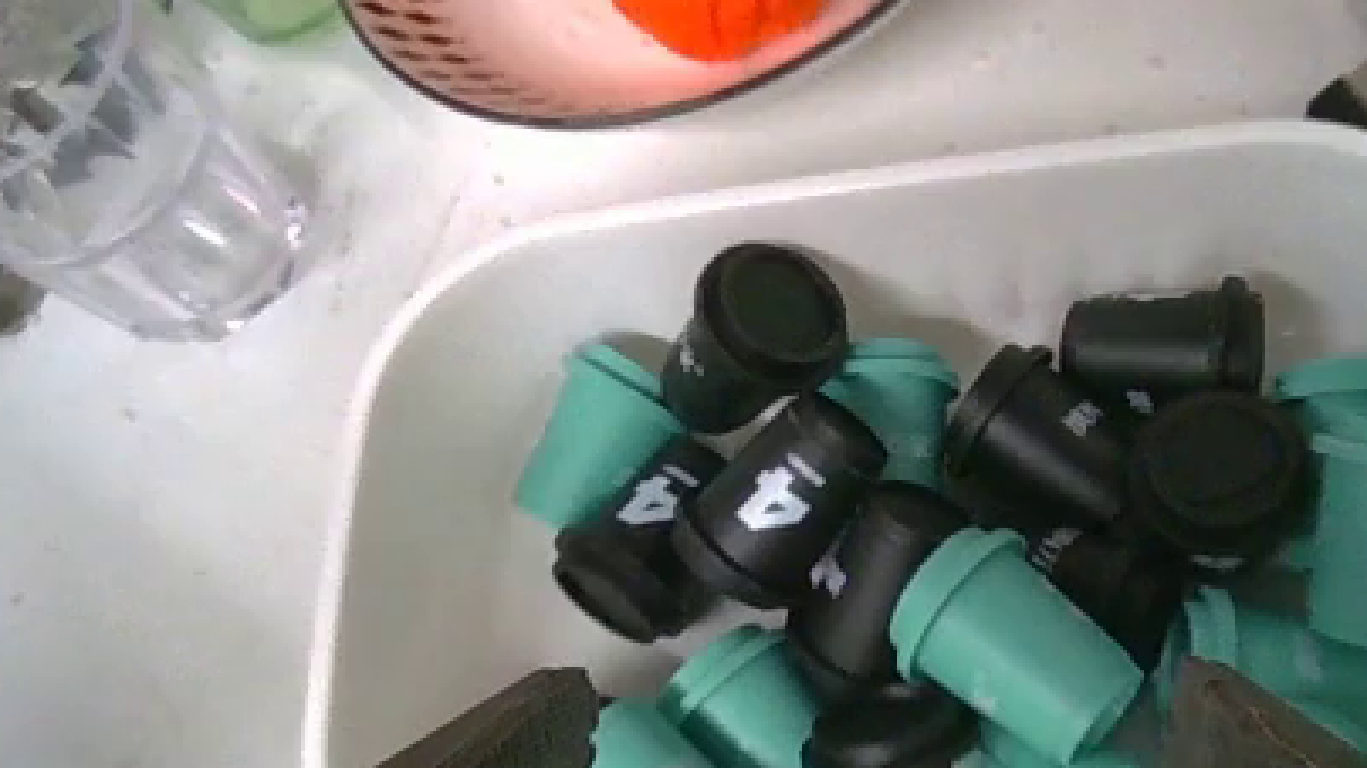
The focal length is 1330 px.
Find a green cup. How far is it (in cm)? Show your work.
Position in the image: (986, 627)
Edges: (922, 566), (1094, 738)
Size in pixels = √((1094 − 922)² + (738 − 566)²) = 243 px
Actual size ≈ 4.7 cm
Depth = focal length × actual size ÷ size in pixels = 1330 × 4.7 ÷ 243 = 25.7 cm
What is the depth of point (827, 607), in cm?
28.2
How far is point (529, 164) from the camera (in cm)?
38.5
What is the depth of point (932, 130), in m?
0.362
